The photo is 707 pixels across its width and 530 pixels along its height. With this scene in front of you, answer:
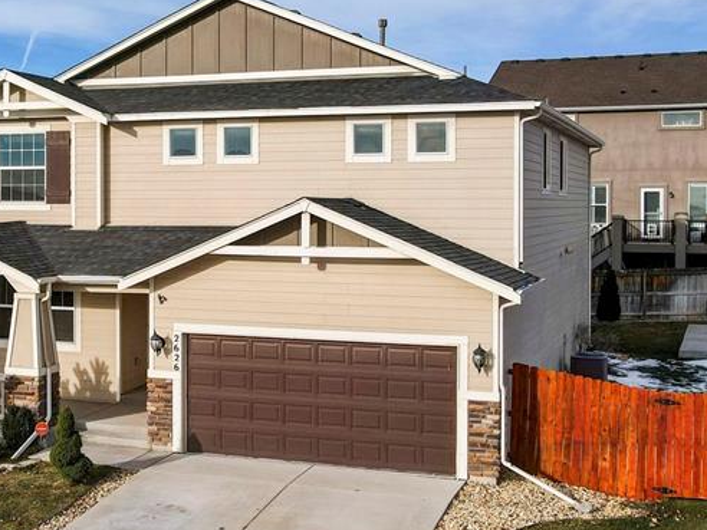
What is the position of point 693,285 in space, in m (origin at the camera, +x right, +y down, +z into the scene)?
(10.43, 0.65, 33.92)

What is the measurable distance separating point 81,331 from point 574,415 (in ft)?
30.3

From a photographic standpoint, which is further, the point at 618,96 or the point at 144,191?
the point at 618,96

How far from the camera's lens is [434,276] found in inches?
581

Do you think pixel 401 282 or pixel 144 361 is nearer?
pixel 401 282

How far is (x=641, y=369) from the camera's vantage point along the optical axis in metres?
23.9

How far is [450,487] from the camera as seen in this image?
14177mm

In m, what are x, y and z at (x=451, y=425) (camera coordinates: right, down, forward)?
(1.35, 2.25, 14.77)

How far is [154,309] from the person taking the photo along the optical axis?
1581 centimetres

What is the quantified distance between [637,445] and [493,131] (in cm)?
547

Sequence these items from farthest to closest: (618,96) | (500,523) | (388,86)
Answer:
(618,96) → (388,86) → (500,523)

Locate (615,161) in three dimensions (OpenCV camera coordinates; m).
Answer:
(9.73, -3.87, 40.78)

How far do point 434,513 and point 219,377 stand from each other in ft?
13.9

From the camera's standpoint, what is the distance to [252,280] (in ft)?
50.8

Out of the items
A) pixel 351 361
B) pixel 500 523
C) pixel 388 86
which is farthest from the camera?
pixel 388 86

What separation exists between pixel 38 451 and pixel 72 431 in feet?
6.83

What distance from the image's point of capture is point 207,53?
20.4 m

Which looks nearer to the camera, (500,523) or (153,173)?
(500,523)

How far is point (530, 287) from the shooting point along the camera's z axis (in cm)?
1689

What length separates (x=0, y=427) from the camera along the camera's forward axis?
1620 cm

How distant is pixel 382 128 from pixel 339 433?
209 inches

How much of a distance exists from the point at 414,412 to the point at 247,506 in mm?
2991

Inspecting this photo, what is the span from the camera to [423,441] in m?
14.8
